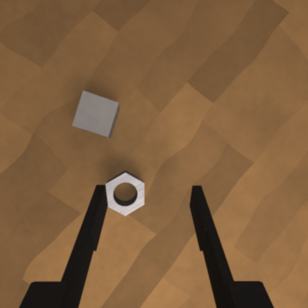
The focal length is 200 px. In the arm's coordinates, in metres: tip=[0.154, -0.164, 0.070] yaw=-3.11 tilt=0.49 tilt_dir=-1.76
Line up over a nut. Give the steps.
Nut: at (127, 204)
Where the gripper would land: (144, 184)
Error right in the picture: about -0.015 m
Error up in the picture: about -0.014 m
Picture right, in the arm's axes = (cos(yaw), sin(yaw)) = (cos(-3.11), sin(-3.11)) = (-1.000, -0.032)
Picture up, in the arm's axes = (-sin(yaw), cos(yaw)) = (0.032, -1.000)
Move = error right * picture right + error up * picture up = -0.015 * (-1.000, -0.032) + (-0.014) * (0.032, -1.000) = (0.015, 0.014) m
Goal = tip + move = (0.154, -0.164) + (0.015, 0.014) = (0.169, -0.150) m
Length of the move = sqrt(0.015^2 + 0.014^2) = 0.021 m
Lined up to begin with (within 0.02 m)? 0.021 >= 0.02, so no
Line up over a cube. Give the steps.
Cube: at (96, 114)
Where the gripper would land: (144, 184)
Error right in the picture: about -0.039 m
Error up in the picture: about 0.060 m
Picture right, in the arm's axes = (cos(yaw), sin(yaw)) = (cos(-3.11), sin(-3.11)) = (-1.000, -0.032)
Picture up, in the arm's axes = (-sin(yaw), cos(yaw)) = (0.032, -1.000)
Move = error right * picture right + error up * picture up = -0.039 * (-1.000, -0.032) + 0.060 * (0.032, -1.000) = (0.041, -0.059) m
Goal = tip + move = (0.154, -0.164) + (0.041, -0.059) = (0.195, -0.223) m
Length of the move = sqrt(0.041^2 + (-0.059)^2) = 0.072 m
Lined up to begin with (within 0.02 m)? 0.072 >= 0.02, so no
